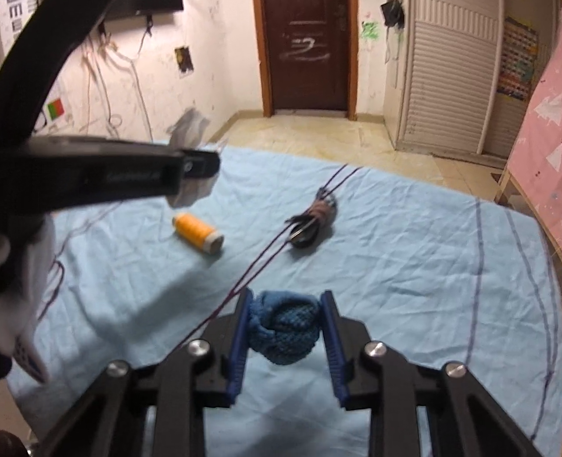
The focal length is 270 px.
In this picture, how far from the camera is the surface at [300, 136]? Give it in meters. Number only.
2.156

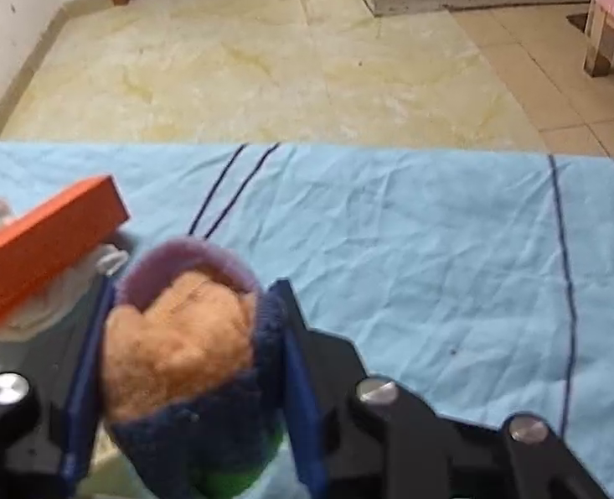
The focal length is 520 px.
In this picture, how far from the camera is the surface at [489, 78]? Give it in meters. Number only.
1.591

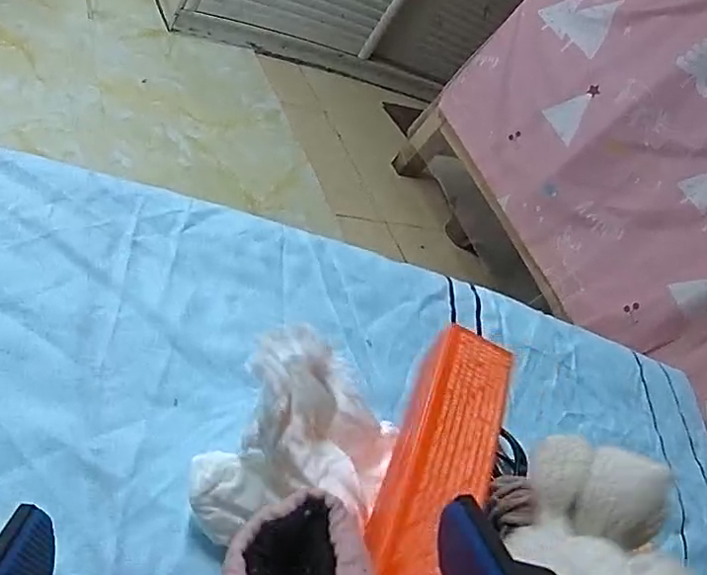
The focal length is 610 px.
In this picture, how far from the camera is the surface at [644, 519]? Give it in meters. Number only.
0.132

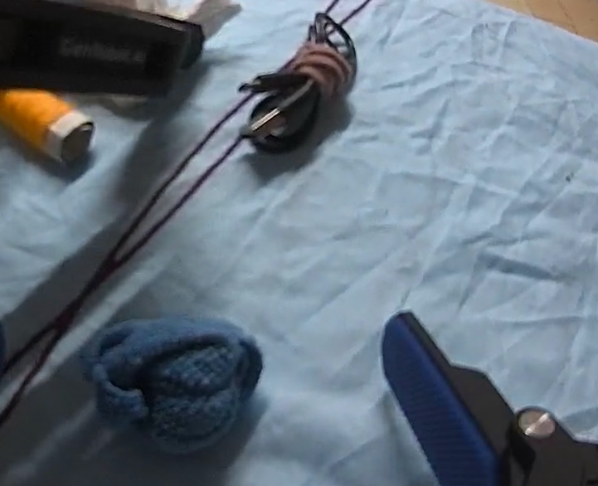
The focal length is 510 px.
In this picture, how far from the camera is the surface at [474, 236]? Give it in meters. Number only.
0.160

